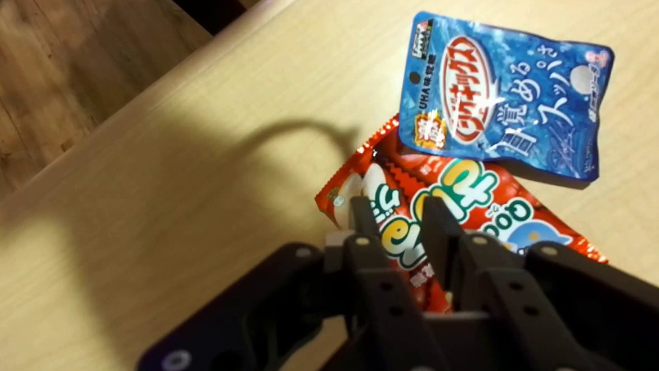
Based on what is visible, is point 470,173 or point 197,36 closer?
point 470,173

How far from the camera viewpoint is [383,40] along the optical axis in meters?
0.281

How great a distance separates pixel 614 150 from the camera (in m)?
0.245

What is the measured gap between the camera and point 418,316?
8.9cm

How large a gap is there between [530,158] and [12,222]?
1.271ft

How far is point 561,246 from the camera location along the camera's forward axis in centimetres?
12.2

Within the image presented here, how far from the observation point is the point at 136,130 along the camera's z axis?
316mm

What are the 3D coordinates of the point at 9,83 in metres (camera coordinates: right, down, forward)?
(-0.958, -0.305, 1.228)

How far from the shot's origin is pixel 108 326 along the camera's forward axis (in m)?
0.307

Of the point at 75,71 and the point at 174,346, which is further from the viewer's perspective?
the point at 75,71

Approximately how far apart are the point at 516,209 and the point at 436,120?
68 millimetres

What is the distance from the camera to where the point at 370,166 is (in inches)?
10.20

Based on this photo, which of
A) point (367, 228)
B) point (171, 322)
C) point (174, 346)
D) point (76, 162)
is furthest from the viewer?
point (76, 162)

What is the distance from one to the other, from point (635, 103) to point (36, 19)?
1513mm

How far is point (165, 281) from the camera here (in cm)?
30.0

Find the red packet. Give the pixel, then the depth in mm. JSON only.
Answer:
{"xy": [472, 191], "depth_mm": 241}

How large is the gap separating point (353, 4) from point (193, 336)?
0.259 metres

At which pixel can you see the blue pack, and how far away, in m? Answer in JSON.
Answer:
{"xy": [505, 97], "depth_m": 0.241}

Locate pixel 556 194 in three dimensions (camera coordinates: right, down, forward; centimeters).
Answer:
(13.6, 0.5, 24.9)
